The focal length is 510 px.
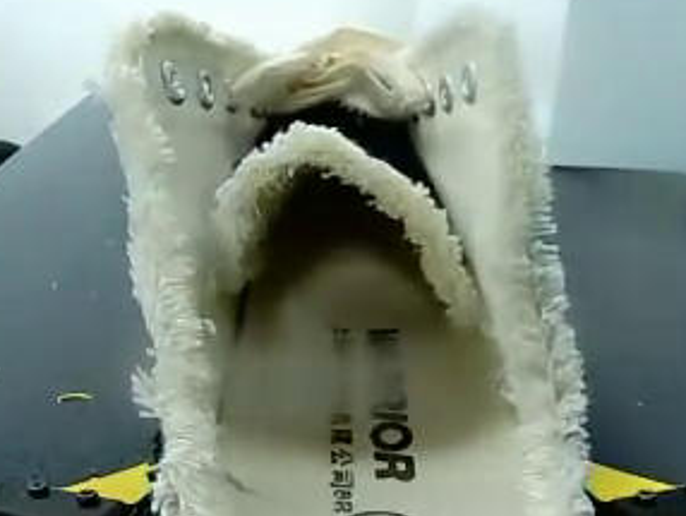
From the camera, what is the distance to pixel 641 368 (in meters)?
0.15

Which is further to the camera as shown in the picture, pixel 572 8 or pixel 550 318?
pixel 572 8

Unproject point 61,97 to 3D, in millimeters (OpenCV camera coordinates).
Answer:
(-895, -516, 1374)

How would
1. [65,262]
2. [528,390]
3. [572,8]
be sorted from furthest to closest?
[572,8] → [65,262] → [528,390]

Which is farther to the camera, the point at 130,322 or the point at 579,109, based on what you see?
the point at 579,109

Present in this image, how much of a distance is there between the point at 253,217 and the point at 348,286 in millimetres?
41

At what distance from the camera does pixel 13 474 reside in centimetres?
11.2

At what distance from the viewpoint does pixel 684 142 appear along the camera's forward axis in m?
0.30

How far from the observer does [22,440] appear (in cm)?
12.3

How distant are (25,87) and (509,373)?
68.35 inches

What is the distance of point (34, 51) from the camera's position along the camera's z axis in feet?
4.19

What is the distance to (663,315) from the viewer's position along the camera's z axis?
177 millimetres

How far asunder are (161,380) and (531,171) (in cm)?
7.4

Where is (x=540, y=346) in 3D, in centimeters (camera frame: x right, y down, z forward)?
(3.4, 1.5, 8.1)

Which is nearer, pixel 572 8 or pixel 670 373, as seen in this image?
pixel 670 373

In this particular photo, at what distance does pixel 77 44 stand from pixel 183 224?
1.57 m

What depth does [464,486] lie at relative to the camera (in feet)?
0.30

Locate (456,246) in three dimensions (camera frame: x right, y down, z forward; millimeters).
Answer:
(26, -3, 113)

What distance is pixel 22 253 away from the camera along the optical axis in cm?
21.1

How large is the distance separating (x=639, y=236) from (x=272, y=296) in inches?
7.74

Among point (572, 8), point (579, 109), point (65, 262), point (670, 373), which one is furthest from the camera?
point (579, 109)

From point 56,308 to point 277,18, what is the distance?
53.56 inches

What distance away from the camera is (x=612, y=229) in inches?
9.28
